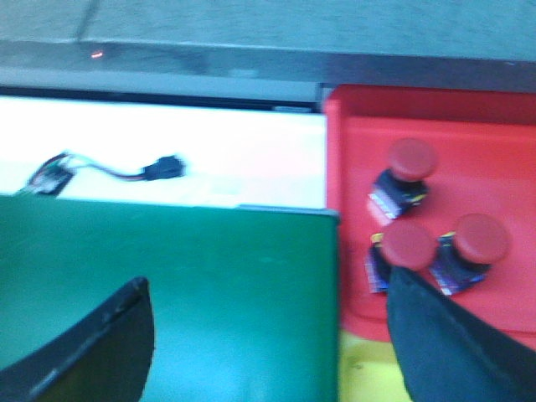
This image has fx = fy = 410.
> Is the gripper currently to the right of the small wired sensor @ (110, 173), so that it must move left? Return JSON.
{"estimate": true}
> At what distance from the camera does the small wired sensor @ (110, 173) appear? Give it in m. Return JSON.
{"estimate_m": 0.420}
